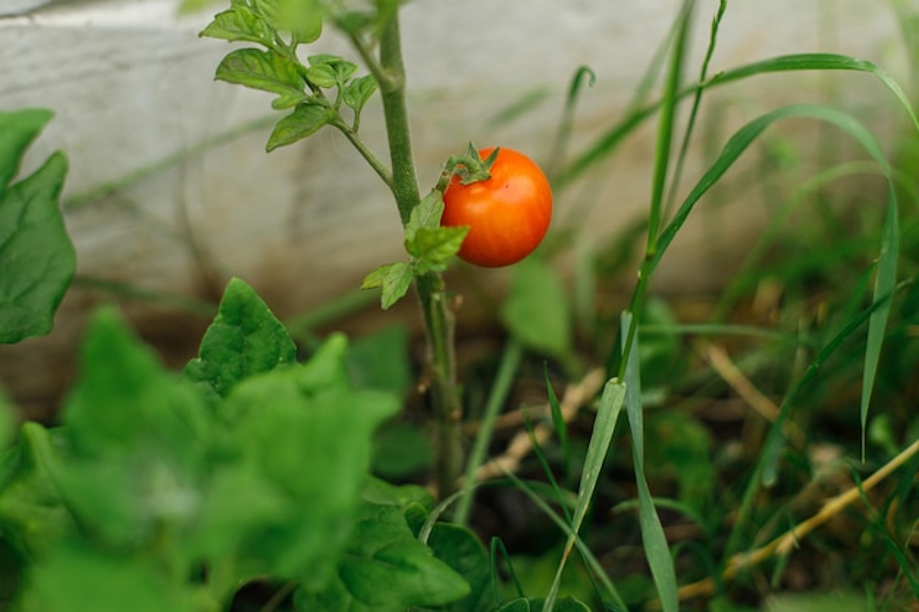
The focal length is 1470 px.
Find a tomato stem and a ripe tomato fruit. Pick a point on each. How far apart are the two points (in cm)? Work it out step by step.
Tomato stem: at (423, 283), depth ≈ 44.2 cm
Ripe tomato fruit: at (501, 210), depth ≈ 42.1 cm
Offset in the image plane ≈ 3.1 cm
Depth offset = 44.2 - 42.1 = 2.1 cm
Straight-line distance = √(offset in the image plane² + depth offset²) = √(3.1² + 2.1²) = 3.7 cm
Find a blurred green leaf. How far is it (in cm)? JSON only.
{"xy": [295, 465], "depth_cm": 33.4}
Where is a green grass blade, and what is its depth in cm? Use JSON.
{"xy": [888, 225], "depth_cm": 46.2}
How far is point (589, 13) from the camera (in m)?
0.58
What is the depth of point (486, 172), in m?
0.43
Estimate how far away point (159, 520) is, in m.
0.34
